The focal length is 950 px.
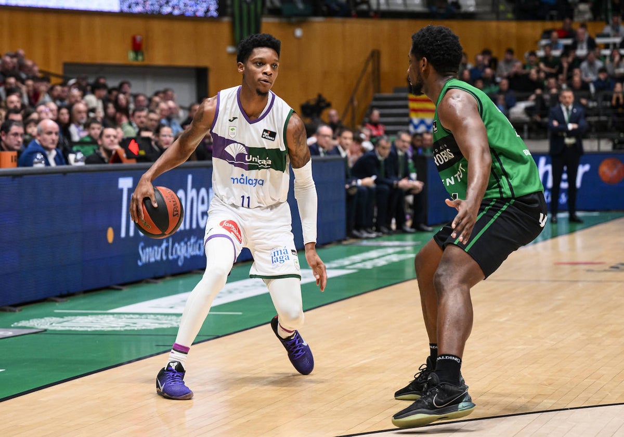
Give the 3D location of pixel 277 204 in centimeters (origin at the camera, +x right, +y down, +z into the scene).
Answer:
(-22, -9, 609)

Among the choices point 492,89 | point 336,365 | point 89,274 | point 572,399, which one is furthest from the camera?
point 492,89

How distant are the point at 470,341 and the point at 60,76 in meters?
14.6

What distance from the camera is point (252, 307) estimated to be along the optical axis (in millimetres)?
9188

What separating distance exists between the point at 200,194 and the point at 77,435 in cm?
703

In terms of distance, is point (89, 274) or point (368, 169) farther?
point (368, 169)

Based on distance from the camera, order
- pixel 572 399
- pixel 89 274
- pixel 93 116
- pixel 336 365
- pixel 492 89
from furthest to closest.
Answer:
pixel 492 89
pixel 93 116
pixel 89 274
pixel 336 365
pixel 572 399

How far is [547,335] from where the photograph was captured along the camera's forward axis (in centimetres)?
736

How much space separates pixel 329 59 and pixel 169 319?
62.2ft

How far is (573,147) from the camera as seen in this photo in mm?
17250

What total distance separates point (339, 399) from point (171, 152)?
1.83 m

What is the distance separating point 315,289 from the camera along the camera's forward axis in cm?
1034

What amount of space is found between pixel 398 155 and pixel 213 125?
35.6 feet

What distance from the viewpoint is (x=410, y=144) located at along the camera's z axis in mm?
18531

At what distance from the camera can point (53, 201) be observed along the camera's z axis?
9.49 m

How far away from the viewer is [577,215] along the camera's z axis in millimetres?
19594

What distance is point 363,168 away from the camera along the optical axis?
1592cm

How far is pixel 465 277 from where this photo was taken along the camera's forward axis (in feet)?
15.9

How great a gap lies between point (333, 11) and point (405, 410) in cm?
2305

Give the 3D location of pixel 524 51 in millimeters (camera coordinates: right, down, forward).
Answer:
(6268, -4933, 27938)

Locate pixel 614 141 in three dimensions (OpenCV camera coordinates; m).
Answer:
(6.98, -1.78, 21.86)

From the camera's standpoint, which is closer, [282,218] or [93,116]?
[282,218]

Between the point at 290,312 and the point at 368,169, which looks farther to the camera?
the point at 368,169
